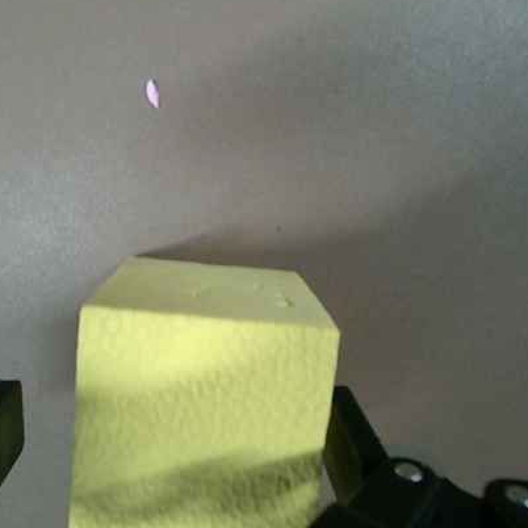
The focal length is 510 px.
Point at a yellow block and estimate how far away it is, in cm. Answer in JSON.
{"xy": [205, 376], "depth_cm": 11.8}
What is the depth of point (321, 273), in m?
0.176
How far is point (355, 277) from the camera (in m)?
0.176
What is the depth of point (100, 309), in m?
0.117
